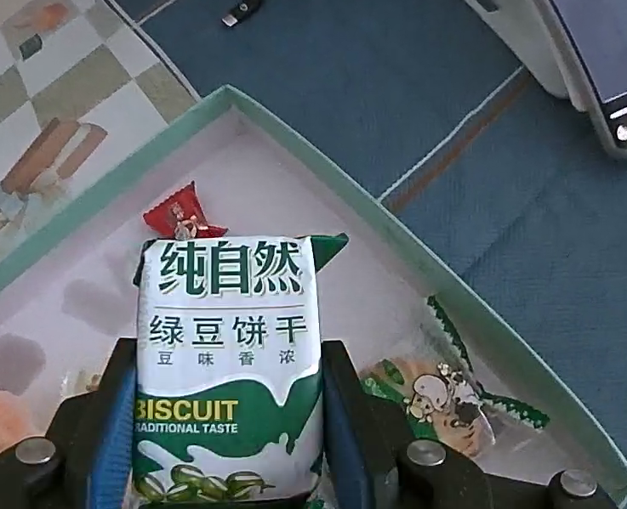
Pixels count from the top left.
Question: What is the distance between the camera and the spot at pixel (x=25, y=411)?
(A) 16.8 centimeters
(B) 29.9 centimeters
(C) 53.3 centimeters
(D) 9.4 centimeters
Answer: (A)

Question: Which has the larger distance to the camera, the spot at pixel (x=544, y=82) or the spot at pixel (x=589, y=290)?
(A) the spot at pixel (x=544, y=82)
(B) the spot at pixel (x=589, y=290)
Answer: (A)

Question: What's the camera's distance to the spot at pixel (x=447, y=155)?
(A) 11.8 centimeters
(B) 22.6 centimeters
(C) 43.6 centimeters
Answer: (B)

Question: What is the Euclidean distance between the spot at pixel (x=447, y=155) and the spot at pixel (x=147, y=489)?
(A) 54.0 centimeters
(B) 10.8 centimeters
(C) 18.5 centimeters
(D) 31.6 centimeters
Answer: (C)

